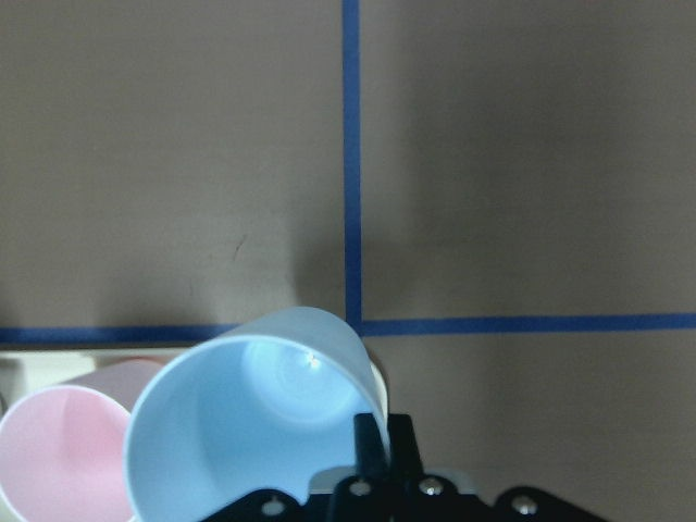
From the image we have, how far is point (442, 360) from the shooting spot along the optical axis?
1.022 ft

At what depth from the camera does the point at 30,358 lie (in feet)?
1.012

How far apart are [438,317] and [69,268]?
228 millimetres

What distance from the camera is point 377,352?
1.023 feet

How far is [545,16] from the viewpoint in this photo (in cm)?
29.3

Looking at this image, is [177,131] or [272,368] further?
[177,131]

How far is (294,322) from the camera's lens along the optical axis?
0.181 meters

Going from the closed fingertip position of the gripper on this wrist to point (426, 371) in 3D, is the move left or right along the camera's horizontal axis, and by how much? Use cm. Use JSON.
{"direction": "right", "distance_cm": 3.5}

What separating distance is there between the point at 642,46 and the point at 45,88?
1.160 feet

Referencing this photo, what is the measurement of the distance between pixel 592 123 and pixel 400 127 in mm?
113

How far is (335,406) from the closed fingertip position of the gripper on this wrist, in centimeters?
5.9

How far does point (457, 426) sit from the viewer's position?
31.5 cm

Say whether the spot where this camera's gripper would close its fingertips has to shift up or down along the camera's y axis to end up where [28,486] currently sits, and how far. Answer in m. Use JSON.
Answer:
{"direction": "down", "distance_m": 0.051}

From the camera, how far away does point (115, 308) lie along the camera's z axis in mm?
311

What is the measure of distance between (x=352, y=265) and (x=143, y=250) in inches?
5.05

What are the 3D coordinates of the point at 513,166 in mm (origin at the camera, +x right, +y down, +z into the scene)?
(97, -57, 301)

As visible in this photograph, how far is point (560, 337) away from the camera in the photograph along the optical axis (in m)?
0.310

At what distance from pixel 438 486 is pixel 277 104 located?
24.4cm

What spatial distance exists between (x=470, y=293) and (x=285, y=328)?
0.170m

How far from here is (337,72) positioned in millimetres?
297

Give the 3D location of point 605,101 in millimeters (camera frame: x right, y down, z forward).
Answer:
(150, -95, 297)

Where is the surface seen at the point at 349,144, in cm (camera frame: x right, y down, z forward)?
(-0.1, -7.1, 30.1)

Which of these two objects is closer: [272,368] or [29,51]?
[272,368]

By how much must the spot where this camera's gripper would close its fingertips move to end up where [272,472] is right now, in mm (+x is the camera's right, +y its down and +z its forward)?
(-42, 23, 32)

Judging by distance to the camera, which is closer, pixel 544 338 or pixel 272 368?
pixel 272 368
